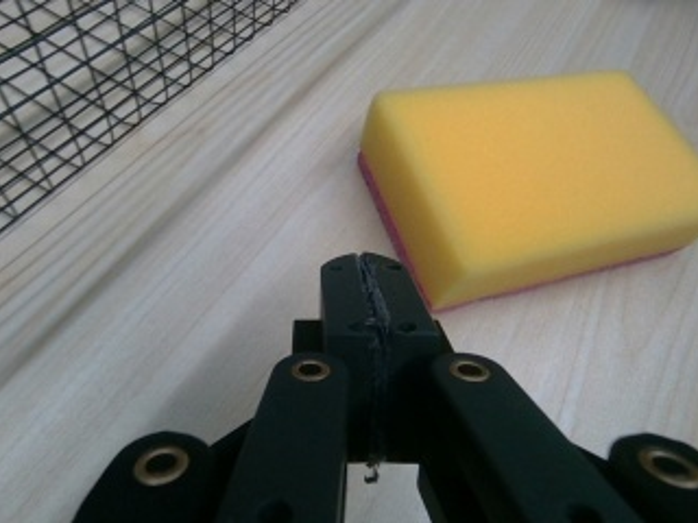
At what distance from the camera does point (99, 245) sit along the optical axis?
0.144 metres

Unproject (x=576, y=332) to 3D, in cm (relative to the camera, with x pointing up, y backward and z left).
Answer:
(-2.4, -16.5, -7.7)

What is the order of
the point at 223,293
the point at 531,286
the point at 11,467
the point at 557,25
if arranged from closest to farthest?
the point at 11,467 < the point at 223,293 < the point at 531,286 < the point at 557,25

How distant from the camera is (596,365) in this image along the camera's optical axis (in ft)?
0.525

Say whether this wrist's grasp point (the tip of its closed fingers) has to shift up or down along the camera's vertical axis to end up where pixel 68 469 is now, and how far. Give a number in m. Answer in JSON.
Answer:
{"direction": "down", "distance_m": 0.045}

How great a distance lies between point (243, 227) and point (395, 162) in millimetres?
55

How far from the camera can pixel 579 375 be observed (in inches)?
6.17

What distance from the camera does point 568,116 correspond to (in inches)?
6.80

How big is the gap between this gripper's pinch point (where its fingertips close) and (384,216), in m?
0.060

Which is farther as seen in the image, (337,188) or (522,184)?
(337,188)

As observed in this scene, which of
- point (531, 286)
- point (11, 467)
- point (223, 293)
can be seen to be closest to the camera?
point (11, 467)

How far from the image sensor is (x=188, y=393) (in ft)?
0.423

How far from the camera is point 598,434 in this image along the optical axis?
14.8cm

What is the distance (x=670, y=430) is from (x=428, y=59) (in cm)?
17.3

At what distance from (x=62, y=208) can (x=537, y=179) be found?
15.3 cm

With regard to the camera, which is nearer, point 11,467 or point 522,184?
point 11,467

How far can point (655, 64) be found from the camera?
0.830 feet

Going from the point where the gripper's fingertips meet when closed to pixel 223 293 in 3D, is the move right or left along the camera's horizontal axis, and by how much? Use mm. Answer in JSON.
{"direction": "left", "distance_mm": 41}

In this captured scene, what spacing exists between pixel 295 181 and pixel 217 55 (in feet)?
0.235

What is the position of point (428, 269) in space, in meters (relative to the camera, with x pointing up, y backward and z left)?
(-0.002, -0.148, -0.024)

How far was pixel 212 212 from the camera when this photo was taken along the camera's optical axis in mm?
158

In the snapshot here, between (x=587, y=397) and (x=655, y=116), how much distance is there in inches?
4.28

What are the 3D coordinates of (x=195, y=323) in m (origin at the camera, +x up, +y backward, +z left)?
(-0.019, -0.139, 0.046)

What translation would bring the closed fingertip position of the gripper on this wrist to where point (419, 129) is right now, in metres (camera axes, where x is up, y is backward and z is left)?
(0.050, -0.041, -0.020)

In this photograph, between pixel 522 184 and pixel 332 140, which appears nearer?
pixel 522 184

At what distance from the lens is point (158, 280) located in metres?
0.143

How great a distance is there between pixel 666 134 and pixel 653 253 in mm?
44
